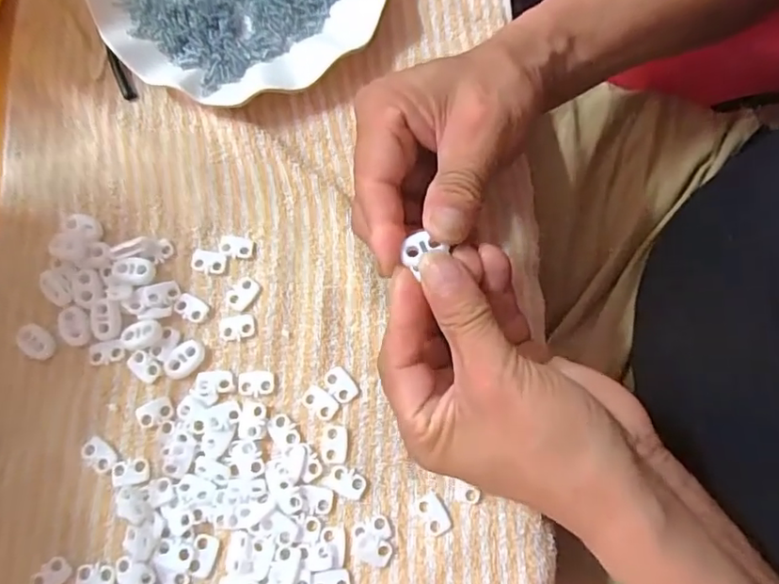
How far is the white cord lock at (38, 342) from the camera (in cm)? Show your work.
Edges: (16, 342), (55, 342)
Actual span ≈ 2.1 cm
Span in the image = 55 − 16 = 39 px
Focal length ≈ 560 px
Distance = focal length × actual span ÷ span in the image = 560 × 2.1 ÷ 39 = 30.2 cm
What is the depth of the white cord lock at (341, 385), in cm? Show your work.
Edges: (327, 371), (354, 399)
Actual span ≈ 2.0 cm
Span in the image = √((354 − 327)² + (399 − 371)²) = 39 px
Distance = focal length × actual span ÷ span in the image = 560 × 2.0 ÷ 39 = 28.7 cm
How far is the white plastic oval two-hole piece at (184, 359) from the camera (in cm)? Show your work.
Edges: (166, 374), (203, 345)
Actual span ≈ 2.5 cm
Span in the image = √((203 − 166)² + (374 − 345)²) = 47 px
Distance = focal length × actual span ÷ span in the image = 560 × 2.5 ÷ 47 = 29.8 cm
